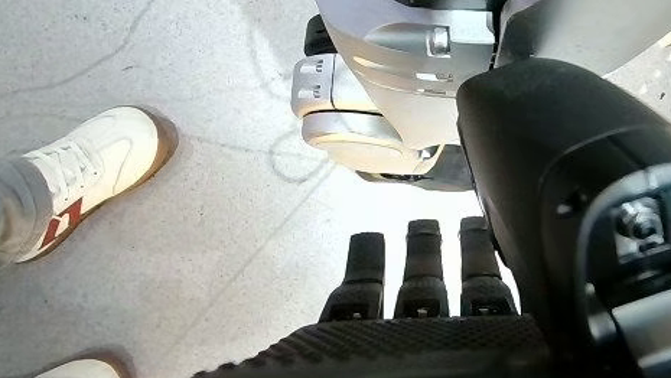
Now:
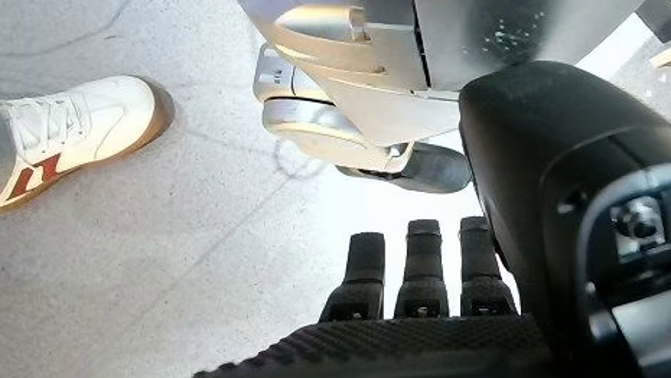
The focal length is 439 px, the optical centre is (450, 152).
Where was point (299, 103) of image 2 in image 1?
[340, 115]
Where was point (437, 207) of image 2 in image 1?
[459, 204]
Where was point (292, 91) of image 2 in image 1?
[332, 104]
